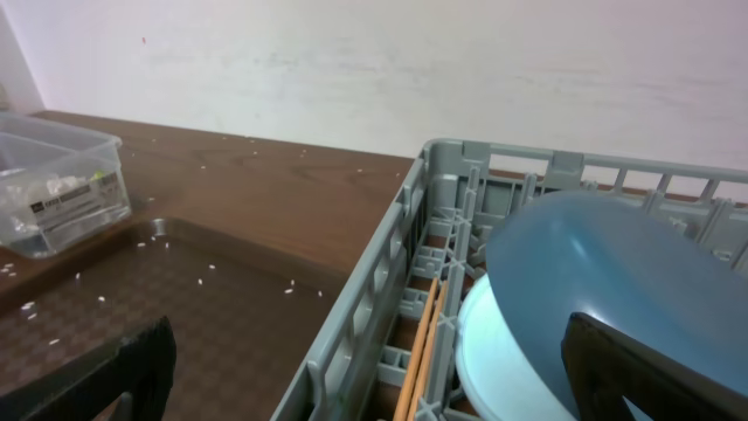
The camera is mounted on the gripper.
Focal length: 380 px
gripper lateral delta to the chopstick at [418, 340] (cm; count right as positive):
4
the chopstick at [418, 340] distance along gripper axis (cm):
15
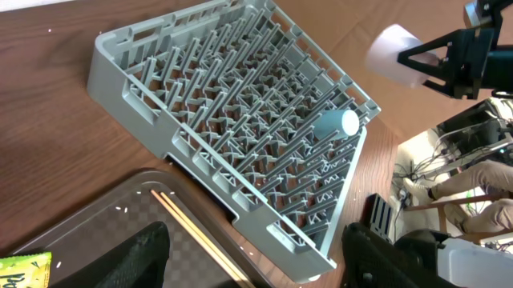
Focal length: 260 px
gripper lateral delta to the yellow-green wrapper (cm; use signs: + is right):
-24
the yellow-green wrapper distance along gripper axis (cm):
11
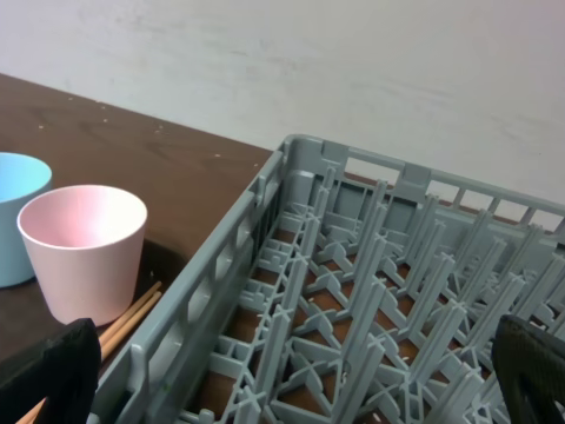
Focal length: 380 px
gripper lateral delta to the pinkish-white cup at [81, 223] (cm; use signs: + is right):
-16
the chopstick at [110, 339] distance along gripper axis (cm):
13
